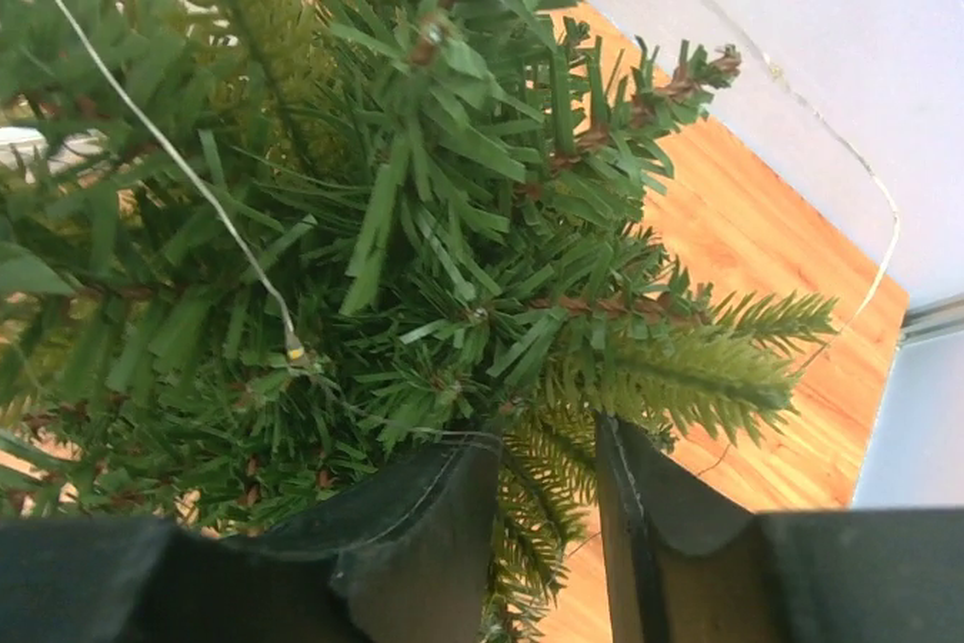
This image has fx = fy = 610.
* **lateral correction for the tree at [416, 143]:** left
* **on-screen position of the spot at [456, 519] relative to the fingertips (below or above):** below
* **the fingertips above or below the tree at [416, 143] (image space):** below
